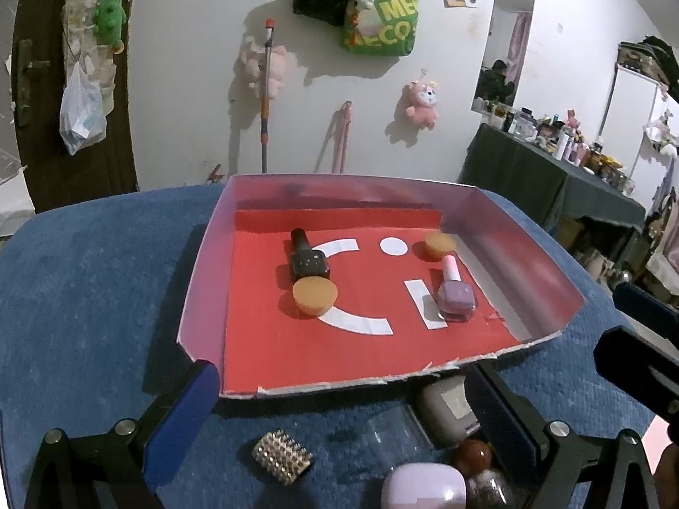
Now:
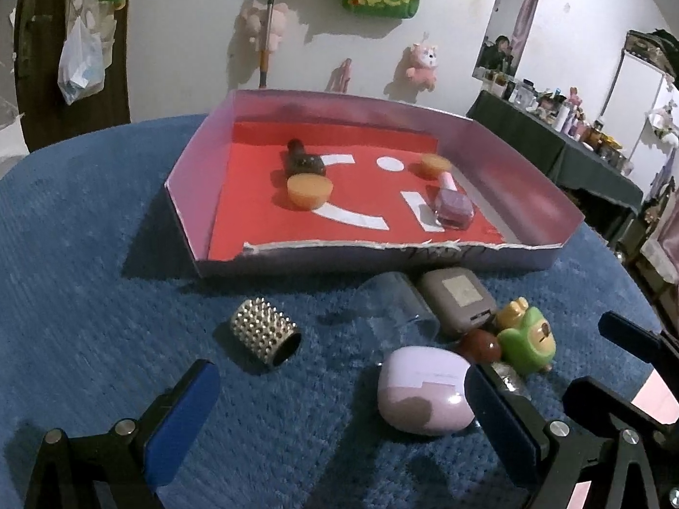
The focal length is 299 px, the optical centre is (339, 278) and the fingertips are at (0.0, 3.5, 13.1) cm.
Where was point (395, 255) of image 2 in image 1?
[397, 383]
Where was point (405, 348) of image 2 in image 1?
[404, 467]
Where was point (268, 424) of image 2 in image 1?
out of view
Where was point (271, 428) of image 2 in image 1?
out of view
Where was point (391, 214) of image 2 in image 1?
[395, 313]
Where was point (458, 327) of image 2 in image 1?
[454, 437]
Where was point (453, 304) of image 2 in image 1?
[450, 417]
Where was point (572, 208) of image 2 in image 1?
[577, 277]
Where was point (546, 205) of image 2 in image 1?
[550, 274]
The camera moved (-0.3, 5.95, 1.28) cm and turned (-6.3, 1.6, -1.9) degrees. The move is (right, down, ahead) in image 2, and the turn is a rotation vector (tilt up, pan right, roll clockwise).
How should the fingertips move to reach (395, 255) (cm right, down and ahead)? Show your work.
Same point in image 1: (397, 383)
Lens distortion: small
Corrected for the turn = (397, 383) rotated by (6.3, -1.6, 1.9) degrees = (384, 349)
Shift in y = 349 − 255 = 94 px
Pixels from centre = 349 − 278 = 71 px
Depth = (focal length × move down − pixels from centre × move ahead) / shift = (299 × 5.95 − 71 × 1.28) / 94 = (1779.05 − 90.88) / 94 = 1688.17 / 94 = 18.0 cm
Right of the camera = (x − centre x) × depth / focal length = (395 − 339) × 18.0 / 299 = 3.4 cm
Down from the camera = (y − centre y) × depth / focal length = (255 − 278) × 18.0 / 299 = -1.4 cm
Offset = (right, down, depth) − fingertips = (3.4, -1.4, 18.0) − (0.0, 3.5, 13.1) = (3.4, -4.9, 4.9) cm
If I closed now, would that point be between the fingertips? no
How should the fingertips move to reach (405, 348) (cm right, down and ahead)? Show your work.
Same point in image 1: (404, 467)
Lens distortion: too large to triangulate
Depth ≈ 14.5 cm
Right of the camera = (x − centre x) × depth / focal length = (405 − 339) × 14.5 / 299 = 3.2 cm
Down from the camera = (y − centre y) × depth / focal length = (348 − 278) × 14.5 / 299 = 3.4 cm
Offset = (right, down, depth) − fingertips = (3.2, 3.4, 14.5) − (0.0, 3.5, 13.1) = (3.2, -0.1, 1.4) cm
If I closed now, would that point be between the fingertips? maybe
